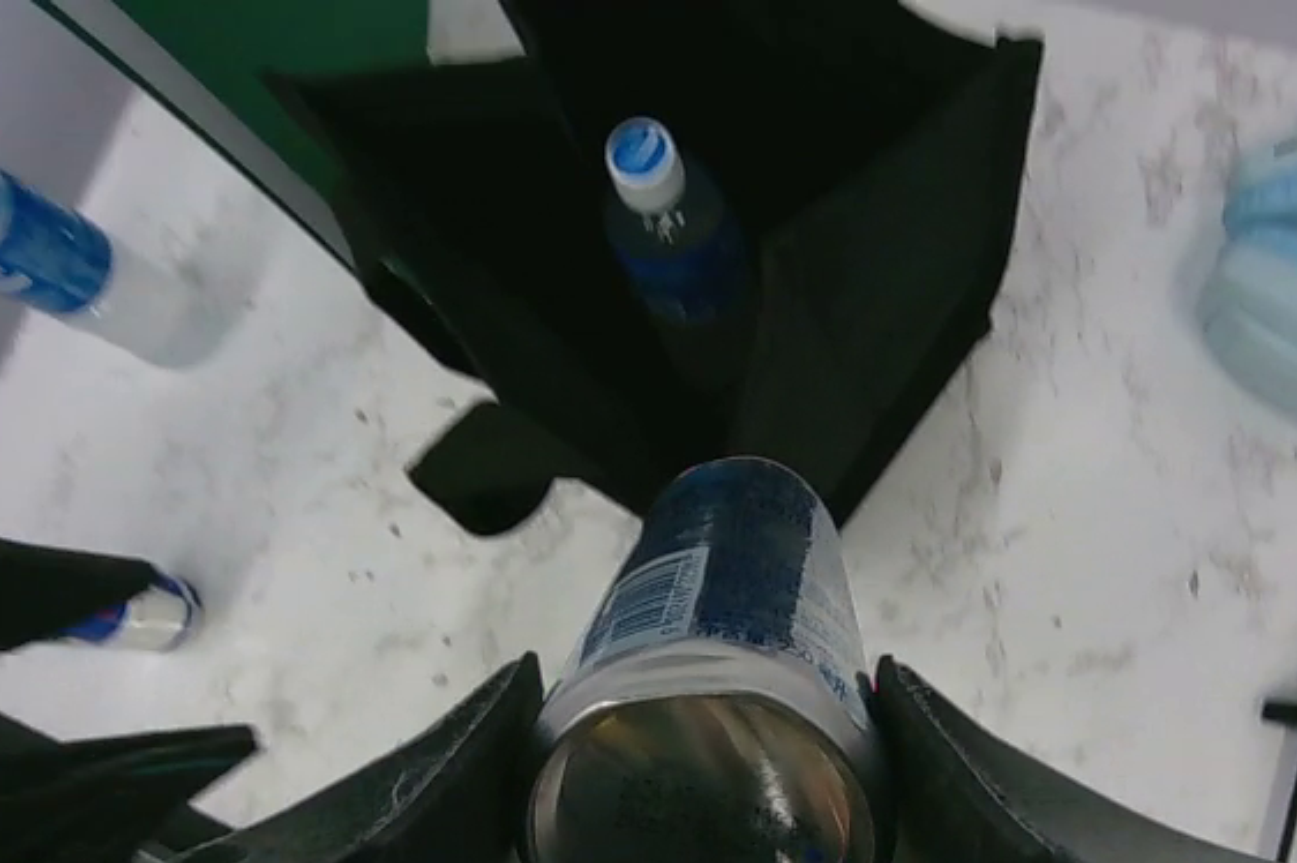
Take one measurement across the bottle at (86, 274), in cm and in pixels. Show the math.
Physical size ≈ 5.4 cm
Edge pixels: (62, 316), (108, 238)
Size in the image = √((108 - 62)² + (316 - 238)²) = 91 px
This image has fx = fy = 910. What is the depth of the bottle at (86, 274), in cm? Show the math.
Distance from the camera = focal length × physical size / size in the image = 910 × 5.4 / 91 = 54.0 cm
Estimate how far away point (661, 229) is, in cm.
41.3
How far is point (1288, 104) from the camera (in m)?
0.557
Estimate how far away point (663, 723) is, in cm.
11.7
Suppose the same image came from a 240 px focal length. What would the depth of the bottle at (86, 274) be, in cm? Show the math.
Distance from the camera = focal length × physical size / size in the image = 240 × 5.4 / 91 = 14.2 cm
